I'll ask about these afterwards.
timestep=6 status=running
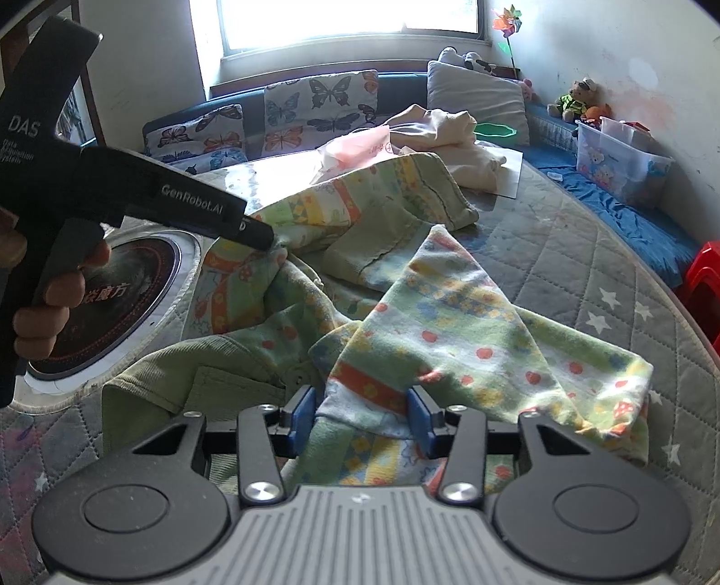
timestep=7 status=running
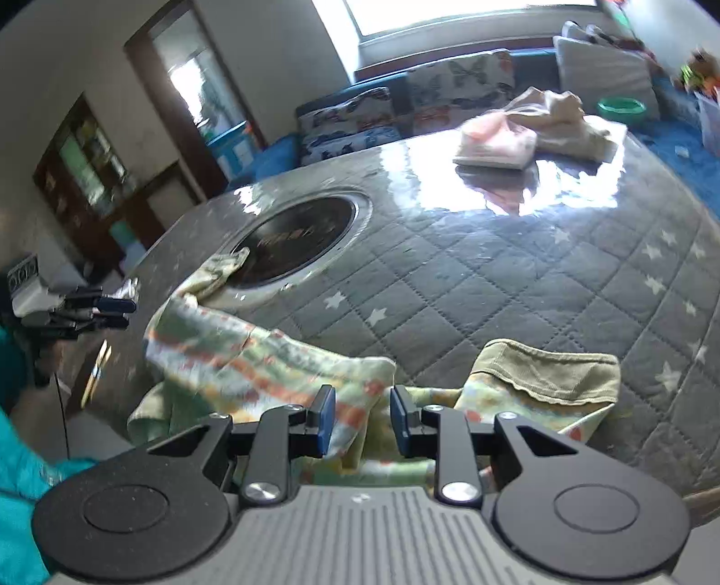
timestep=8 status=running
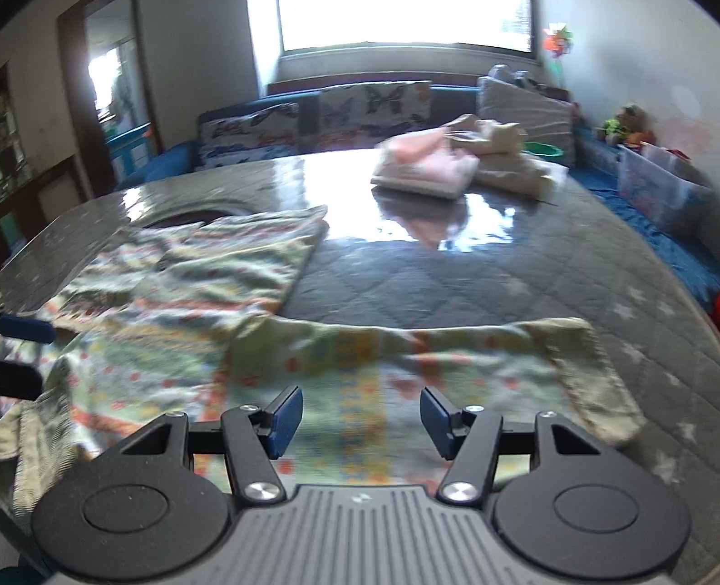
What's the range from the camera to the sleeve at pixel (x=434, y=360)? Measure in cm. 19.3
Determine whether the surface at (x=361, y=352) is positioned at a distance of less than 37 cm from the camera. Yes.
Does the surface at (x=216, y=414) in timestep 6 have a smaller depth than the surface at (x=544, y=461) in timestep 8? No.
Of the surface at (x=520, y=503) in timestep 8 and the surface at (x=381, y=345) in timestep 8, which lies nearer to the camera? surface at (x=520, y=503) in timestep 8
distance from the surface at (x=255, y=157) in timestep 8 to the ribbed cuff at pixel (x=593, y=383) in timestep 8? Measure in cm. 177.6
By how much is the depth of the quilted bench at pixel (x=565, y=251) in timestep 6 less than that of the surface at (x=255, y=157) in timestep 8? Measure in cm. 133.1
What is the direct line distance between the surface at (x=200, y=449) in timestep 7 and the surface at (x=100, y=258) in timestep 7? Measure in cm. 497.5
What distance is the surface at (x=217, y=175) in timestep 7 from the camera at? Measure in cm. 276.7
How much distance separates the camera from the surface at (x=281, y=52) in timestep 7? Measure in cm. 178.0
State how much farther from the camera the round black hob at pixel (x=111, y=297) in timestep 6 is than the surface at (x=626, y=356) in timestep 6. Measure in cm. 12.6
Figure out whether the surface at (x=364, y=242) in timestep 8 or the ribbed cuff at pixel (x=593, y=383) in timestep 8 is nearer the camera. ribbed cuff at pixel (x=593, y=383) in timestep 8
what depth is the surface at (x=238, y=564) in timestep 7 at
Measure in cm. 3.3
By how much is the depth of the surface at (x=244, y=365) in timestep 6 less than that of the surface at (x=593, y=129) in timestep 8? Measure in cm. 132.7
